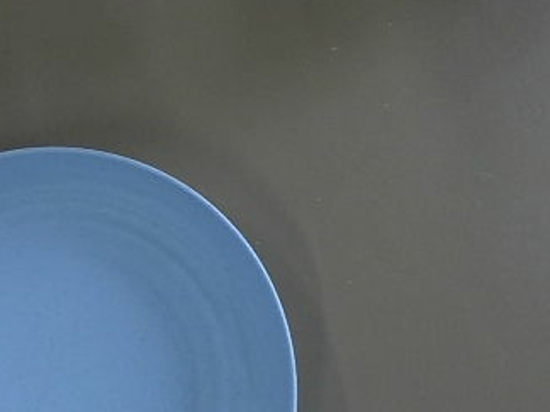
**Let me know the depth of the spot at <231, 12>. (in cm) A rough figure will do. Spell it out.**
forty-one centimetres

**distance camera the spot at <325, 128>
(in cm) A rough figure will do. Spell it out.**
forty centimetres

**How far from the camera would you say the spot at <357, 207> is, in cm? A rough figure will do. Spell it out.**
forty centimetres

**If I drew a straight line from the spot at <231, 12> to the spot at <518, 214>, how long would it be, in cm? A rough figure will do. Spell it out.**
eighteen centimetres

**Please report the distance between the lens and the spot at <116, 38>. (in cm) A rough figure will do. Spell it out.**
forty-one centimetres

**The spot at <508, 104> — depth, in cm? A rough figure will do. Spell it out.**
forty-one centimetres

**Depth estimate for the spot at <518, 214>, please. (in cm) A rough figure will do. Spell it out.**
forty centimetres

